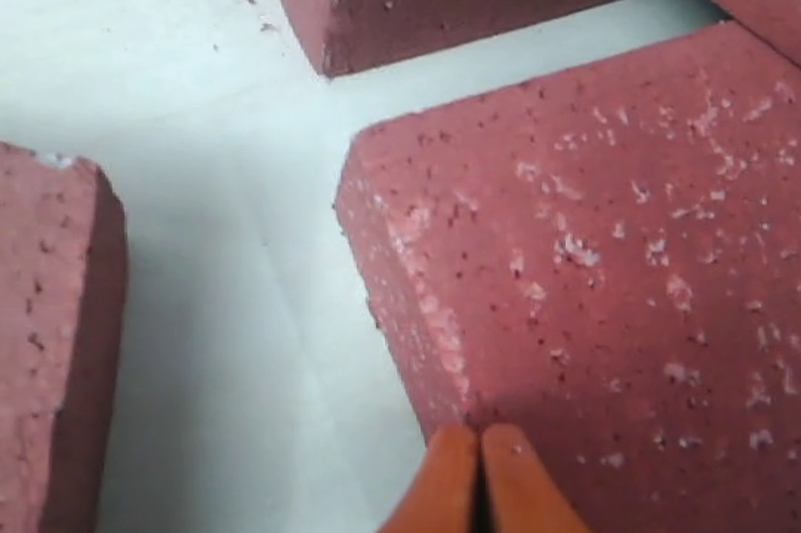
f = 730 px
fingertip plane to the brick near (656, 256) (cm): 4
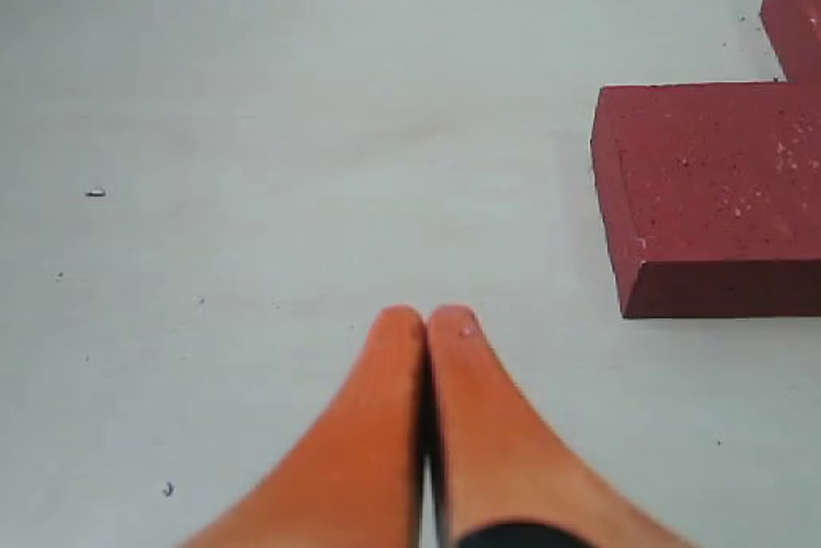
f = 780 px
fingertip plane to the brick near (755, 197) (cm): 24
